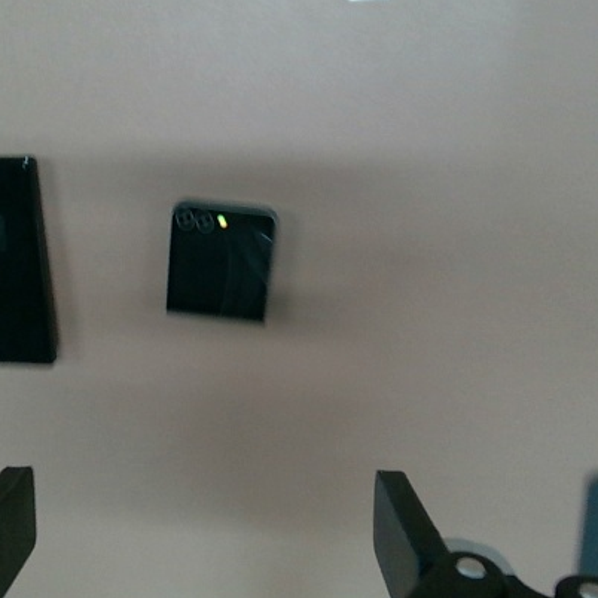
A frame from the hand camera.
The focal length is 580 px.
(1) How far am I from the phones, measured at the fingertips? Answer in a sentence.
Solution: The gap from the gripper tips to the phones is around 0.240 metres.
